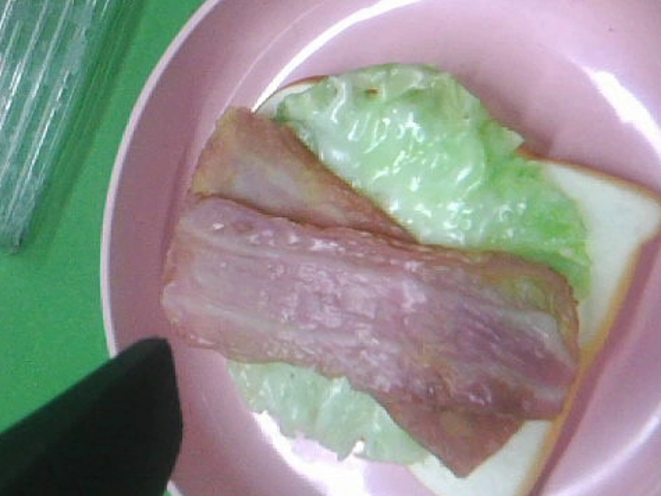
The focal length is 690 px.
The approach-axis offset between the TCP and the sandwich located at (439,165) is 9.0 cm.
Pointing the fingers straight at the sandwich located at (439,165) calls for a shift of 0.6 cm right and 0.9 cm up.
